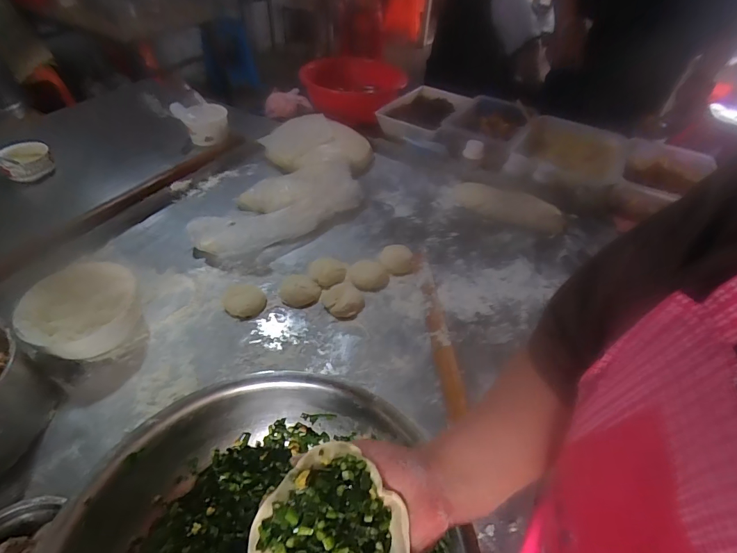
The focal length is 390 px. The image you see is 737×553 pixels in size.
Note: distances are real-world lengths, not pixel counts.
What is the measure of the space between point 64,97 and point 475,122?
2158mm

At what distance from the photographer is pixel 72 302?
0.632 meters

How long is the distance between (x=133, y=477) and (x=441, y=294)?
1.671ft

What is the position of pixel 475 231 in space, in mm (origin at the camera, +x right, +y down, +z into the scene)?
(225, -94, 825)

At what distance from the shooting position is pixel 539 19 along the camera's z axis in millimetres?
2206

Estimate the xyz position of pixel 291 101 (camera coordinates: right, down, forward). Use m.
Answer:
(-0.245, -0.560, 1.258)

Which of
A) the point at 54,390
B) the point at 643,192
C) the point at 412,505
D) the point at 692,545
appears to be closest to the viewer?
the point at 692,545

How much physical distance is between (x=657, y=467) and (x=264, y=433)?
1.374ft

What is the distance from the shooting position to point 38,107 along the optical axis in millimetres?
1914

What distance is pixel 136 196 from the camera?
2.841ft

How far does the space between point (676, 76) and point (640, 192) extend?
0.840m

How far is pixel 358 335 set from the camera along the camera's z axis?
0.647 metres

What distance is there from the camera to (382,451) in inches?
12.51

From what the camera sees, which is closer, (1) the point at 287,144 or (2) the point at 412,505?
(2) the point at 412,505

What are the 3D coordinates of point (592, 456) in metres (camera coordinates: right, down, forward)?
(0.144, 0.116, 0.254)

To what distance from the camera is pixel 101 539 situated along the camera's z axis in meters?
0.385

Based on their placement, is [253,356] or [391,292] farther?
[391,292]

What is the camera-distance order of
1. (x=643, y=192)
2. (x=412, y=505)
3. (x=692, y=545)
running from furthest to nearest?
(x=643, y=192) → (x=412, y=505) → (x=692, y=545)

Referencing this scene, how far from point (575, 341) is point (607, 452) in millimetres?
132

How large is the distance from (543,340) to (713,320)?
17.4 centimetres

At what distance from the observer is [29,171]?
0.851m

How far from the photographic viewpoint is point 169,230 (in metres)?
0.819

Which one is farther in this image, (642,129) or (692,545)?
(642,129)
